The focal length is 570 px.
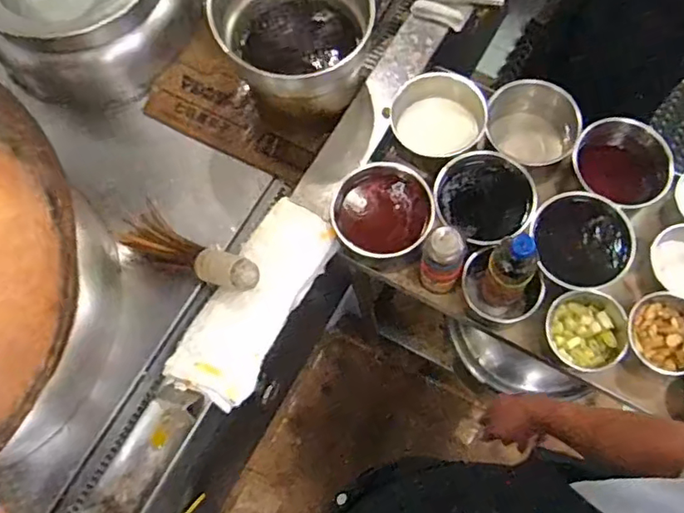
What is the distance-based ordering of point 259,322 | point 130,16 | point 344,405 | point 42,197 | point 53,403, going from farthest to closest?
point 344,405
point 130,16
point 53,403
point 259,322
point 42,197

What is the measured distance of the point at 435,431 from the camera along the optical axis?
1669 mm

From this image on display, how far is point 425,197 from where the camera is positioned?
2.950 feet

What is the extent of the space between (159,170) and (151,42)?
24.1cm

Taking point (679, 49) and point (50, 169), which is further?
point (679, 49)

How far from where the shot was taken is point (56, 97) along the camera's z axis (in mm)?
1154

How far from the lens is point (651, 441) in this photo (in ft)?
1.76

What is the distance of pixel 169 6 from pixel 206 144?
258 millimetres

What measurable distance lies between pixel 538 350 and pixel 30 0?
3.687 ft

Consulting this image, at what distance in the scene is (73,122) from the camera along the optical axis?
1152 mm

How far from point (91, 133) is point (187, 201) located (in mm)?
253

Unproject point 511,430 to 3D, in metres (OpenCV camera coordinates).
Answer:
(0.234, 0.240, 0.749)

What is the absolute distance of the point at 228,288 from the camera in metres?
0.89

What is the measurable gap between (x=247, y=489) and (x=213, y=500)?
0.309 feet

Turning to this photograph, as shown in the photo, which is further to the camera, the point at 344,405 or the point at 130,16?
the point at 344,405

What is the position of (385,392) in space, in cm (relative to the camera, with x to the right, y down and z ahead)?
(13.5, 41.3, 170.3)

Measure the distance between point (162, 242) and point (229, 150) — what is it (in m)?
0.22

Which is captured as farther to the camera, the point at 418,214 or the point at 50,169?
the point at 418,214

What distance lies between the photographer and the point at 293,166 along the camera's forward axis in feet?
3.45

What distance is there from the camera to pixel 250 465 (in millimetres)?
1627

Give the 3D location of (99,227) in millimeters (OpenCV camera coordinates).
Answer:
(-400, -46, 1016)

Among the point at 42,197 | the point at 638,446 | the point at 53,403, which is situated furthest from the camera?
the point at 53,403

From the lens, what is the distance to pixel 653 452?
1.748 feet
